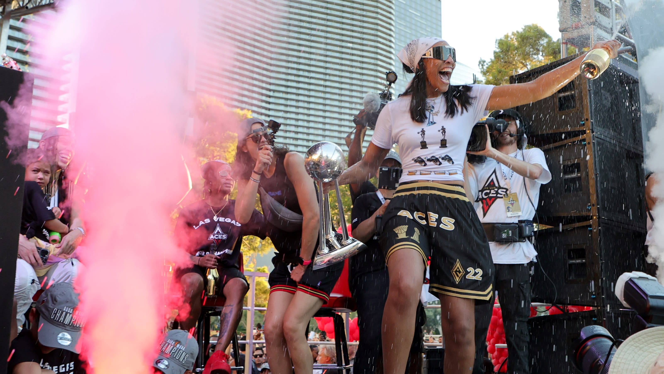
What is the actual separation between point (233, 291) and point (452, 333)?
201 cm

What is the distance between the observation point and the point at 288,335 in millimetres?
2969

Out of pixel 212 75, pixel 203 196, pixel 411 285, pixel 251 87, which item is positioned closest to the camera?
pixel 411 285

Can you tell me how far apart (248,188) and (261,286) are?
16.0 m

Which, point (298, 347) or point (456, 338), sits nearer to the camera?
point (456, 338)

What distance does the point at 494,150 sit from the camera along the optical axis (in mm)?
3629

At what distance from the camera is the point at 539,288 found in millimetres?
4305

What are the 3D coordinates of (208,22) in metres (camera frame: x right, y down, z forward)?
(-2.38, -3.17, 10.62)

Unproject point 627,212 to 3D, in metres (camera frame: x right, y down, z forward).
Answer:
(2.23, 0.19, 4.17)

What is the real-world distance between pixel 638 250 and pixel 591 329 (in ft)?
8.20

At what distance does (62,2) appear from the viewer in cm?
554

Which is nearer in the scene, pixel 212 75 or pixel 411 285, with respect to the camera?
pixel 411 285

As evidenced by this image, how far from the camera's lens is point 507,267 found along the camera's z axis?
152 inches

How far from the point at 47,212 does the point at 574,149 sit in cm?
364

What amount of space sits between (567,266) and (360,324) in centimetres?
174

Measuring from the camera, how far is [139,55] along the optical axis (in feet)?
12.2

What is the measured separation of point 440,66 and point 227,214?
7.92 feet

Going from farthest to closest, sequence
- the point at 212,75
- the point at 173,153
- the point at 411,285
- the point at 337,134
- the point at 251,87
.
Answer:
the point at 337,134 → the point at 251,87 → the point at 212,75 → the point at 173,153 → the point at 411,285

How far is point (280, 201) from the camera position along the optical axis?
11.3 feet

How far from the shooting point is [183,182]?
3863mm

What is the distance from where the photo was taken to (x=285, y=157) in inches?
132

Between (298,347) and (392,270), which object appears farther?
(298,347)

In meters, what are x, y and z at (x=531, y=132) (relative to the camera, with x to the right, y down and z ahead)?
(1.61, -0.44, 4.46)
